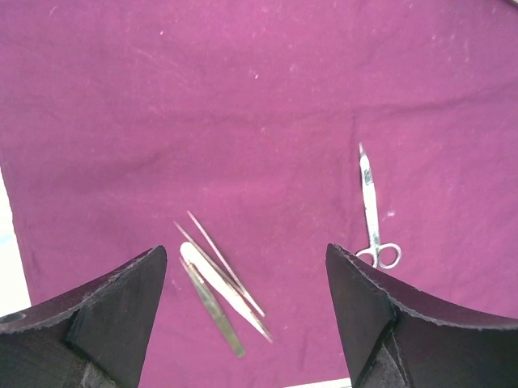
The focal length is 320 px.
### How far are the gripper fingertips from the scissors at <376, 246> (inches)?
8.6 in

